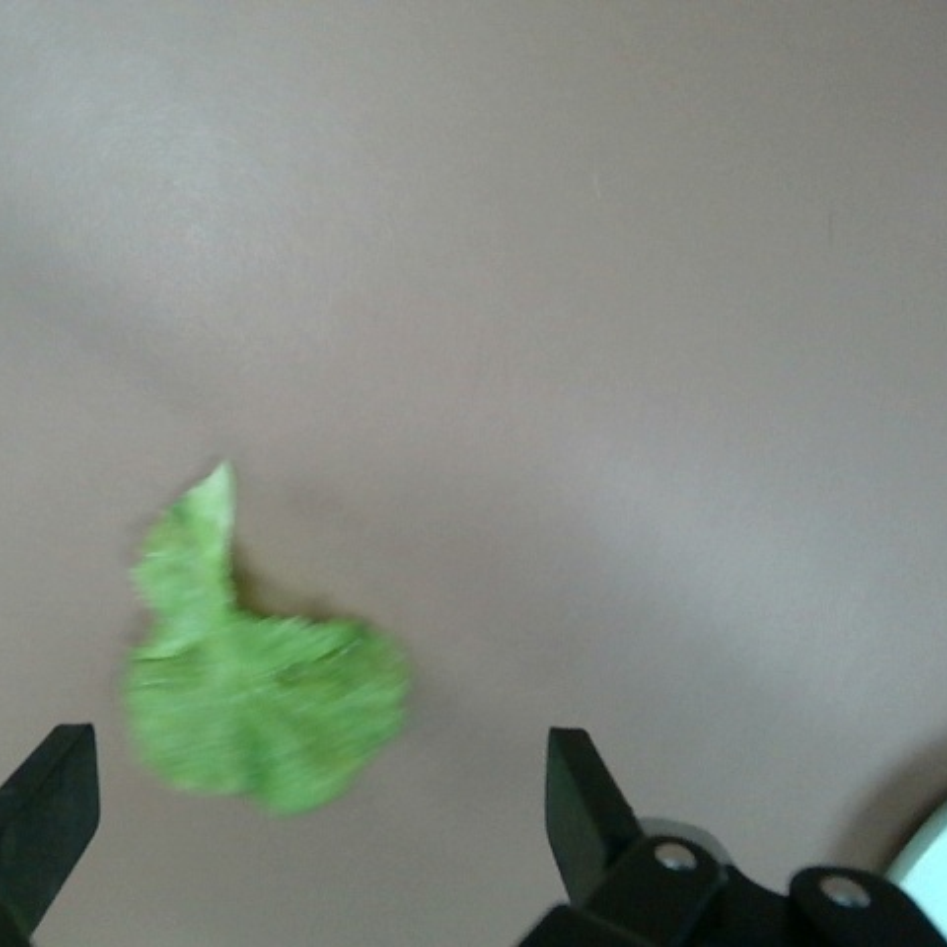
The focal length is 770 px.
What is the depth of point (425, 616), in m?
0.36
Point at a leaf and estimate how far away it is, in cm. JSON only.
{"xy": [269, 709], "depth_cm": 36.2}
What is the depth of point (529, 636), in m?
0.36
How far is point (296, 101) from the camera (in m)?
0.32
